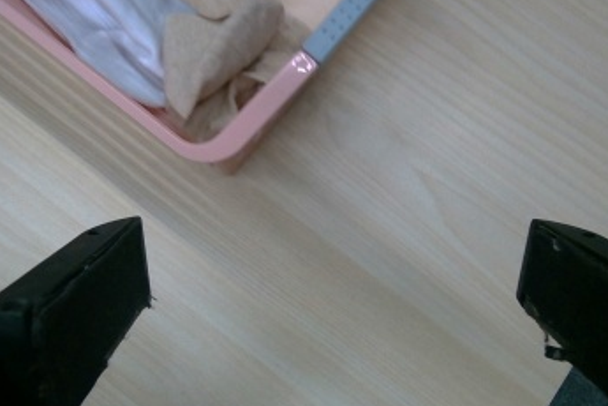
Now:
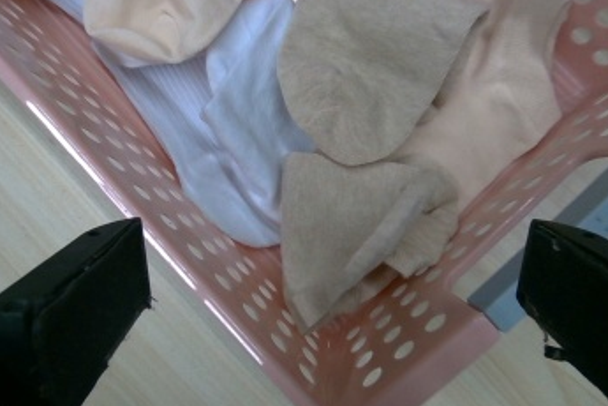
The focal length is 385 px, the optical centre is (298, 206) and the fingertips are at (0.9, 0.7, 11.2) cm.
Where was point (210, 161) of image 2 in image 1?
[102, 36]
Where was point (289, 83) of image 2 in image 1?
out of view
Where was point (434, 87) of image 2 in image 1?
out of view
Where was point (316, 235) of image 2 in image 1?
[192, 67]
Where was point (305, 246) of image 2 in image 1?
[183, 74]
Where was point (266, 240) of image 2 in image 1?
[160, 101]
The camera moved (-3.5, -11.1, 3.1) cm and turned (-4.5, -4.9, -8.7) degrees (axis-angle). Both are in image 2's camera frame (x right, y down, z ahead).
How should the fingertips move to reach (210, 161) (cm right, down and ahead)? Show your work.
Same point in image 1: (102, 36)
Lens distortion: small
With the camera's turn undone = (102, 36) rotated by (4.5, 4.9, 8.7) degrees = (165, -20)
Parallax in y = -20 - 161 = -181 px
Pixels from centre = -20 - 206 = -226 px
Depth = (focal length * move down - pixels from centre * move ahead) / parallax = (385 * (-11.1) - (-226) * 3.1) / (-181) = (-4273.5 - (-700.6)) / (-181) = -3572.9 / (-181) = 19.7 cm
Right of the camera = (x - centre x) * depth / focal length = (210 - 298) * 19.7 / 385 = -4.5 cm
Down from the camera = (y - centre y) * depth / focal length = (161 - 206) * 19.7 / 385 = -2.3 cm
Offset = (right, down, depth) - fingertips = (-4.5, -2.3, 19.7) - (0.9, 0.7, 11.2) = (-5.4, -3.0, 8.5) cm
Between the fingers? no
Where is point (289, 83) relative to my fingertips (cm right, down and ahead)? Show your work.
Same point in image 1: out of view, so can't triangulate
Depth by eye ~ 18.0 cm
Right of the camera = (x - centre x) * depth / focal length = (289 - 298) * 18.0 / 385 = -0.4 cm
Down from the camera = (y - centre y) * depth / focal length = (83 - 206) * 18.0 / 385 = -5.8 cm
Offset = (right, down, depth) - fingertips = (-0.4, -5.8, 18.0) - (0.9, 0.7, 11.2) = (-1.3, -6.5, 6.8) cm
Between the fingers? no
